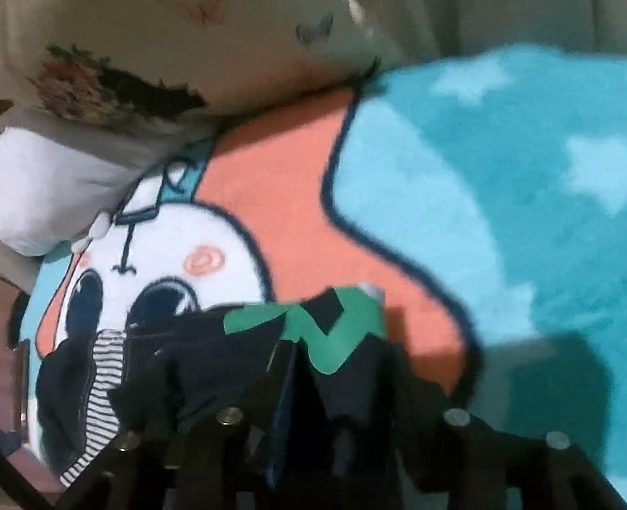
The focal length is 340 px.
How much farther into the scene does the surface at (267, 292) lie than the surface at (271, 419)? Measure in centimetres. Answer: The surface at (267, 292) is farther by 11.5 cm.
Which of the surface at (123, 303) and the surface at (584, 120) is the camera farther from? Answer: The surface at (123, 303) is further away.
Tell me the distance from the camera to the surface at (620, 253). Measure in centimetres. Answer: Close to 11.0 cm.
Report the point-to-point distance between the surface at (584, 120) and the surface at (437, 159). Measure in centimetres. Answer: 9.6 cm or so.
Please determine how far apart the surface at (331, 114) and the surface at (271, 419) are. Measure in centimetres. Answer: Best guess: 20.8 cm.
